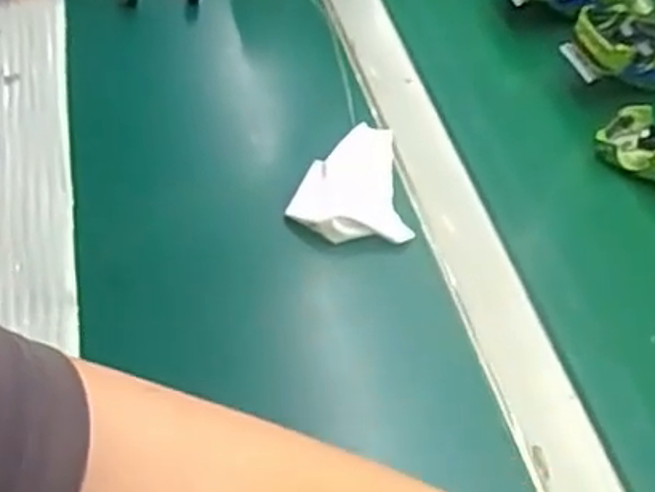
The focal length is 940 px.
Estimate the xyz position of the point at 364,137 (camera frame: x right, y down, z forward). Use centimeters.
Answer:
(2.2, -6.9, 61.2)

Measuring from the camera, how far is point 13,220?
0.56 metres

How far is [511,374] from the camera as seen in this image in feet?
1.69

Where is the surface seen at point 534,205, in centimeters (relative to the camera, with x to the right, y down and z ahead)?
(14.6, -2.8, 69.4)

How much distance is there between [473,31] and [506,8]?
0.116 feet

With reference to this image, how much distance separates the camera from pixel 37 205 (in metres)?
0.56

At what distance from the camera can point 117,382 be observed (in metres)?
0.27

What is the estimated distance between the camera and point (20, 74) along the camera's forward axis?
2.061ft

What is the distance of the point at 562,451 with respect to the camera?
47.6 cm

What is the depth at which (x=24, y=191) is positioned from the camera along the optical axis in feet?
1.86

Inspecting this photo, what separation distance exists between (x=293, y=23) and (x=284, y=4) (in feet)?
0.06

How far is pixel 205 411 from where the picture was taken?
284mm

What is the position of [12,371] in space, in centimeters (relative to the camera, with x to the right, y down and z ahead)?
(-8.5, 3.4, 24.7)

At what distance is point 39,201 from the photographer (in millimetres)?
564
